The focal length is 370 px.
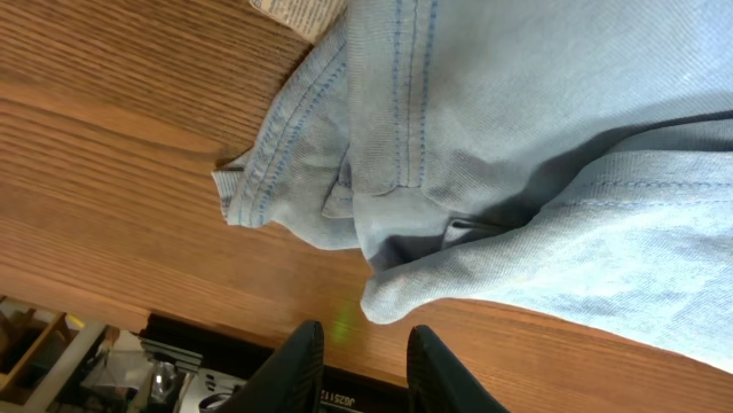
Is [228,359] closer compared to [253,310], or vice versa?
[253,310]

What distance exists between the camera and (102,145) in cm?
16.5

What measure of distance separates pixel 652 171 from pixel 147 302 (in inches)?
12.50

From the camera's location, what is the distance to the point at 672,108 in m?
0.109

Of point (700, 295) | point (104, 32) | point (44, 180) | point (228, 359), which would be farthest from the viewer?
point (228, 359)

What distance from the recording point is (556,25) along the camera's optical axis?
98mm

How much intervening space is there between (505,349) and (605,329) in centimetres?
6.2

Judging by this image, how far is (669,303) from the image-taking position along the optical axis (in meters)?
0.168

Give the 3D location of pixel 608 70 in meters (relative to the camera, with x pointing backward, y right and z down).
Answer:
(-0.104, 0.068, -0.039)

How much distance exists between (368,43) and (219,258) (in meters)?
0.160

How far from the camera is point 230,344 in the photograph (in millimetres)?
301

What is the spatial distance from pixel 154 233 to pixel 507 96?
0.197 metres

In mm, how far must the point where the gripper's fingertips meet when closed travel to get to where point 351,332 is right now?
169

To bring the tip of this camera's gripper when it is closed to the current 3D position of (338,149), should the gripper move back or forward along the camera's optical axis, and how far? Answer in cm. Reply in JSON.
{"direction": "forward", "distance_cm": 4.3}

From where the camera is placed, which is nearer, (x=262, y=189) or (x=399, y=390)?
(x=262, y=189)

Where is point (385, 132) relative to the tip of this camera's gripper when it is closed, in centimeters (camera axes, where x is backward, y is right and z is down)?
(-3.1, 0.7, -5.9)

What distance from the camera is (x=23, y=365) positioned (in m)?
1.701

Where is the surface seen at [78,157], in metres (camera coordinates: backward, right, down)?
(-0.174, -0.137, -0.024)

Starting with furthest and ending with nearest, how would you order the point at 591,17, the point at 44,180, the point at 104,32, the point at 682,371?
1. the point at 682,371
2. the point at 44,180
3. the point at 104,32
4. the point at 591,17

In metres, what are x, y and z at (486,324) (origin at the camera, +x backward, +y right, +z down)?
(-0.217, 0.069, 0.068)

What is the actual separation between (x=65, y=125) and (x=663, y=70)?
0.221 m

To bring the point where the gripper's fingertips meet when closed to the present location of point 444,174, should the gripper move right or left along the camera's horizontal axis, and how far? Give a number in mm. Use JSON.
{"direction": "right", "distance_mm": 29}

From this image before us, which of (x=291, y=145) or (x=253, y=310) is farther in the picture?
(x=253, y=310)

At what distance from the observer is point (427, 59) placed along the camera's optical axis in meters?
0.109

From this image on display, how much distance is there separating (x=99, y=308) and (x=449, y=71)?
1.118 ft

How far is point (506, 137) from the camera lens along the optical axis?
0.121 meters

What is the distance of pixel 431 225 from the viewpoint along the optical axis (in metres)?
0.151
